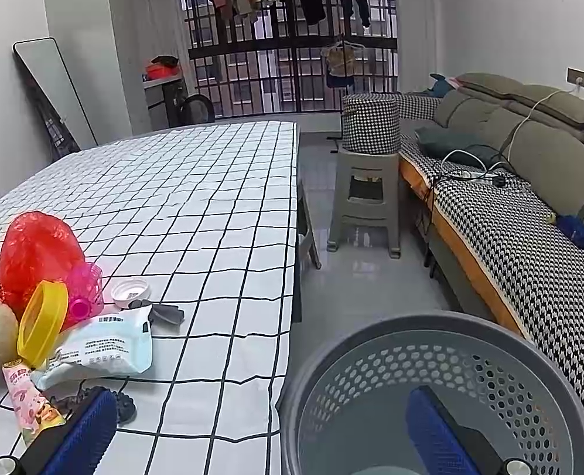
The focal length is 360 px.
The segment joining the spot at column 130, row 40 and the round grey perforated plastic basket at column 547, row 368 has a length of 2.94 metres.
The segment joining the spot at column 545, row 470 and the spot at column 235, row 71 has a length of 4.13 metres.
The segment joining the spot at column 56, row 28 and the spot at column 320, row 182 has a length of 2.28 metres.
The segment joining the spot at column 286, row 461 and the spot at column 357, row 22 has a length of 4.12 metres.
The estimated depth of the round grey perforated plastic basket at column 547, row 368 from the camera is 0.25 metres.
The distance between the lens and the spot at column 320, row 182 is 2.62 metres.
